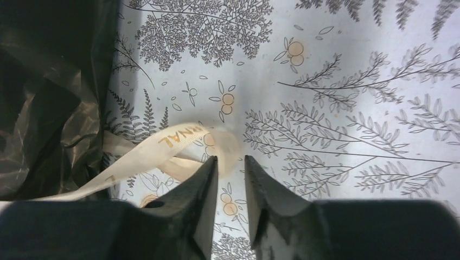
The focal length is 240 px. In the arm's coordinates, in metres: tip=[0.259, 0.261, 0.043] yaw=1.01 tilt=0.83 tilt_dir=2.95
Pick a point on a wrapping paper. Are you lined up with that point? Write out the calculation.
Wrapping paper: pixel (321, 77)
Going straight down, the gripper lands at: (249, 150)
Error right in the picture: about 0.051 m
Error up in the picture: about 0.054 m
Picture right, in the arm's axes = (cos(yaw), sin(yaw)) = (cos(1.01), sin(1.01)) = (0.532, 0.847)
Picture up, in the arm's axes = (-sin(yaw), cos(yaw)) = (-0.847, 0.532)
Move = error right * picture right + error up * picture up = 0.051 * (0.532, 0.847) + 0.054 * (-0.847, 0.532) = (-0.019, 0.072) m
Goal = tip + move = (0.259, 0.261) + (-0.019, 0.072) = (0.240, 0.333) m
Distance to move = sqrt((-0.019)^2 + 0.072^2) = 0.074 m
Lined up (within 0.02 m)? 0.074 >= 0.02, so no
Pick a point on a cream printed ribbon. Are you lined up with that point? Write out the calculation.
Cream printed ribbon: pixel (147, 156)
Going straight down, the gripper lands at: (249, 150)
Error right in the picture: about -0.085 m
Error up in the picture: about -0.008 m
Picture right, in the arm's axes = (cos(yaw), sin(yaw)) = (cos(1.01), sin(1.01)) = (0.532, 0.847)
Picture up, in the arm's axes = (-sin(yaw), cos(yaw)) = (-0.847, 0.532)
Move = error right * picture right + error up * picture up = -0.085 * (0.532, 0.847) + (-0.008) * (-0.847, 0.532) = (-0.038, -0.076) m
Goal = tip + move = (0.259, 0.261) + (-0.038, -0.076) = (0.221, 0.185) m
Distance to move = sqrt((-0.038)^2 + (-0.076)^2) = 0.085 m
Lined up (within 0.02 m)? 0.085 >= 0.02, so no
